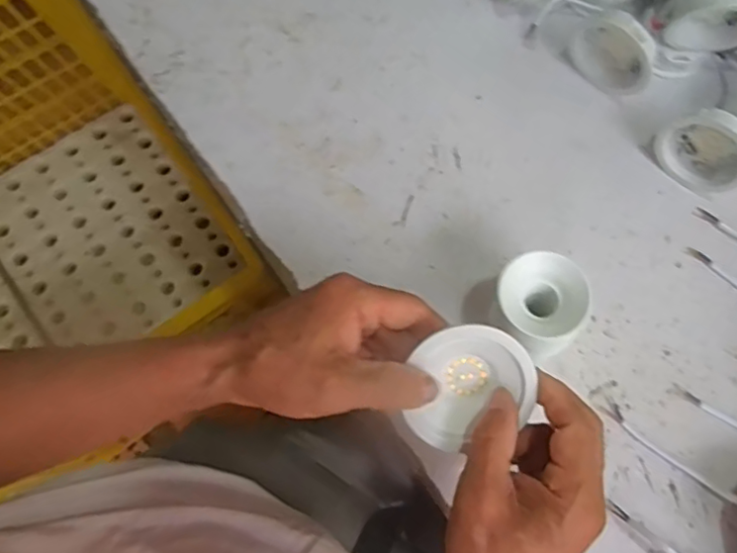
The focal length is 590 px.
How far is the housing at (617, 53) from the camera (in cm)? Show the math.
Edge pixels: (567, 53), (657, 53)
Real size ≈ 7.1 cm
Size in pixels = 657 - 567 = 90 px
Depth = focal length · real size / size in pixels = 590 · 7.1 / 90 = 46.5 cm
